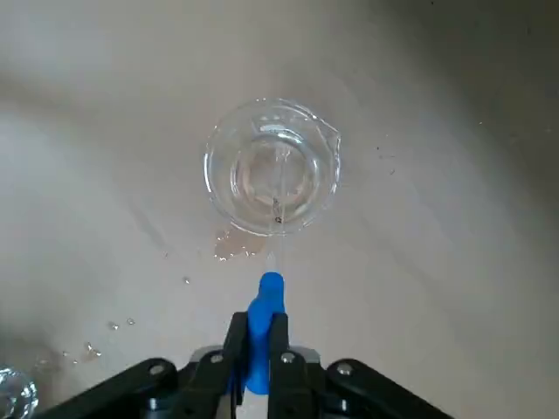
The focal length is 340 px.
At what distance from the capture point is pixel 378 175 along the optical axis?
0.343 metres

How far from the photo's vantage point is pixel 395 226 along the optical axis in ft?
1.131

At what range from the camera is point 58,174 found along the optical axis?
344 mm

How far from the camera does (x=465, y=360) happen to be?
1.148 feet

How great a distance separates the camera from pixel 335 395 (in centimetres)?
9.9

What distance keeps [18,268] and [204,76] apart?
10.89 inches

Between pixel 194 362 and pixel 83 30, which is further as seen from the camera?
pixel 83 30

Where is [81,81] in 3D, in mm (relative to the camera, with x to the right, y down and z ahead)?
(-202, -132, 341)

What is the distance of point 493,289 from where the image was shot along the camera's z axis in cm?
34.7

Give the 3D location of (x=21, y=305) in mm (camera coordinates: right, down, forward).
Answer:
(-270, 98, 350)

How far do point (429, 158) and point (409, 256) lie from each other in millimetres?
102

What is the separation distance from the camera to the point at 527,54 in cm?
33.8

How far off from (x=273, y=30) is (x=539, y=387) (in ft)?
1.502

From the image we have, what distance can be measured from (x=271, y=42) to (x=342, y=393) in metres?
0.329

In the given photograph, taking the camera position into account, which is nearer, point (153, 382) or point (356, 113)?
point (153, 382)

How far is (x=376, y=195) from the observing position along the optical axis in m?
0.343

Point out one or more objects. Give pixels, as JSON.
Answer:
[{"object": "squat clear beaker", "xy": [271, 166]}]
